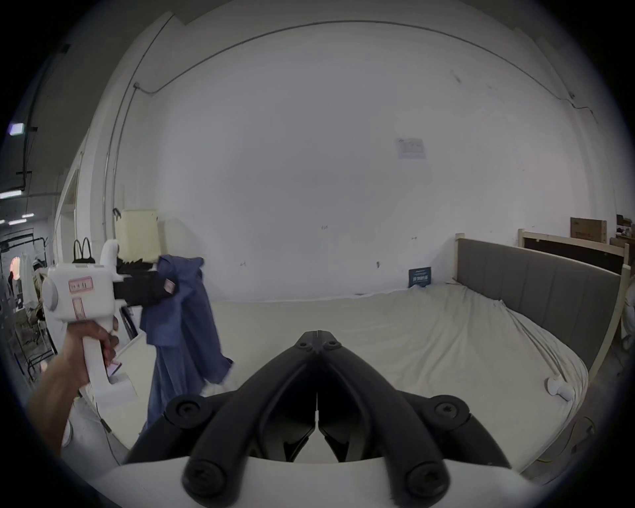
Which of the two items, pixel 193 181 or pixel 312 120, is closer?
pixel 312 120

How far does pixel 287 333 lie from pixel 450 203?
1375 mm

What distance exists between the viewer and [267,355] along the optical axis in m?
0.649

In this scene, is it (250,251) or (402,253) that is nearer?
(402,253)

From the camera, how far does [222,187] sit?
1.297m

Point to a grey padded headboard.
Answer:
(536, 295)

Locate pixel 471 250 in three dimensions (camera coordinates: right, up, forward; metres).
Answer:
(0.952, 0.021, 0.909)

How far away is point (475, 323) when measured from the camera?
56.9 cm

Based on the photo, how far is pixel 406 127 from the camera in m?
1.080

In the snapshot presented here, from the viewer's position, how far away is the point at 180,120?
1.247 meters

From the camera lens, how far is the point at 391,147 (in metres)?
1.121

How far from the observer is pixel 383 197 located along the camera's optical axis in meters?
1.184

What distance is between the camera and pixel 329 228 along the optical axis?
1.254 metres

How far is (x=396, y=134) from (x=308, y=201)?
32.34 inches

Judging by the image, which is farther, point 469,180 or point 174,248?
point 174,248

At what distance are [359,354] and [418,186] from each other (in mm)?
1139

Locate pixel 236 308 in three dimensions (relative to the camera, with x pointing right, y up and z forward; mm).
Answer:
(-541, -363, 1153)

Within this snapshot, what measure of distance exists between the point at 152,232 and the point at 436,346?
6.863ft
